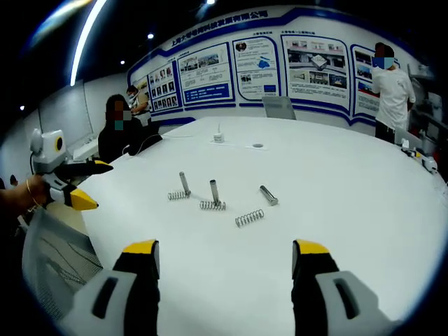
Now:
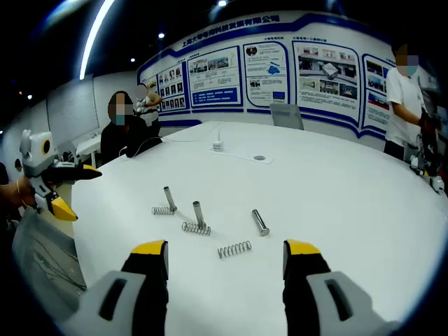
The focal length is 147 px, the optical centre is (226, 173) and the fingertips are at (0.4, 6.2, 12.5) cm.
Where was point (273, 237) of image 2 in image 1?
[282, 206]
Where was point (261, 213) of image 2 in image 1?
[268, 188]
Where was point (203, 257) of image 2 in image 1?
[221, 229]
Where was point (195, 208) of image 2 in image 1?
[212, 186]
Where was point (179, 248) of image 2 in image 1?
[197, 225]
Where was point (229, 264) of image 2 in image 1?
[245, 231]
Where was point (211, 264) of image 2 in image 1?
[229, 233]
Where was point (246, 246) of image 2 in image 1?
[259, 214]
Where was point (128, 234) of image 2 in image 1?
[146, 221]
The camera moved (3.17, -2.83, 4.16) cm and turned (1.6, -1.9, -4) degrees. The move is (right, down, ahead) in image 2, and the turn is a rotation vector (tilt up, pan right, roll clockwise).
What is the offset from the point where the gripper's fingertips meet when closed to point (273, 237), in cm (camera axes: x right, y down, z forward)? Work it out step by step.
Same point in image 1: (282, 206)
Lens distortion: too large to triangulate
Depth ≈ 22.6 cm
Right of the camera ≈ 8.0 cm
Down from the camera ≈ 11.1 cm
Offset = (right, down, depth) - fingertips = (8.0, 11.1, 22.6) - (0.4, 6.2, 12.5) = (7.6, 4.9, 10.1) cm
Is that point where the fingertips would close? no
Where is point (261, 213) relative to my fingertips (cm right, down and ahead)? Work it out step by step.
Same point in image 1: (268, 188)
Lens distortion: small
Without the rotation = (268, 188) rotated by (-1.6, 1.9, 4) degrees = (272, 195)
Parallax in y = 195 - 213 = -18 px
Pixels from centre = 195 - 173 = 22 px
Depth = (focal length * move down - pixels from centre * move ahead) / parallax = (147 * (-2.83) - 22 * 4.16) / (-18) = (-416.01 - 91.52) / (-18) = -507.53 / (-18) = 28.2 cm
Right of the camera ≈ 7.0 cm
Down from the camera ≈ 8.1 cm
Offset = (right, down, depth) - fingertips = (7.0, 8.1, 28.2) - (0.4, 6.2, 12.5) = (6.6, 1.9, 15.7) cm
Is that point where the fingertips would close? no
